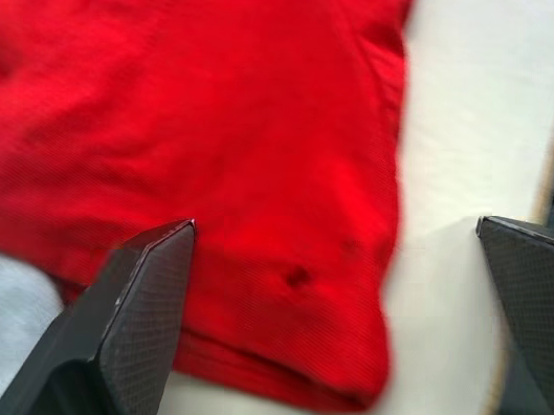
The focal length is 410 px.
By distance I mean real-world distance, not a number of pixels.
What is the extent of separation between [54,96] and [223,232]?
0.054 m

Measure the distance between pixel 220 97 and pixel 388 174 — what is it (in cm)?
5.0

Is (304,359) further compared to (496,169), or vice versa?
(496,169)

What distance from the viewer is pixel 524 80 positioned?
117mm

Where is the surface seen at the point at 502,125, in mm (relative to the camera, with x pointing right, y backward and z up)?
(63, -112, 23)

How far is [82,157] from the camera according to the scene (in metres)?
0.099

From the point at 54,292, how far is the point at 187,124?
0.167ft

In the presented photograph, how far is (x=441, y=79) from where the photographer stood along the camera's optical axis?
0.121 metres

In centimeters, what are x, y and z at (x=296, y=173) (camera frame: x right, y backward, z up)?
(0.5, -10.1, 0.8)

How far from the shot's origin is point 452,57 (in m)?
0.123

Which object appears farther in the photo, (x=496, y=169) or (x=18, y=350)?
(x=496, y=169)

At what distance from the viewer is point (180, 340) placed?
9.2 centimetres

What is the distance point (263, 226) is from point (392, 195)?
0.031 metres

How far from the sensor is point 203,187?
0.104 metres

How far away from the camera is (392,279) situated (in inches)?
3.99

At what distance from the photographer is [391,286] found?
0.101 meters

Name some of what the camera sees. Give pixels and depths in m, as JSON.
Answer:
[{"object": "red cloth", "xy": [239, 158], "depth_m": 0.106}]
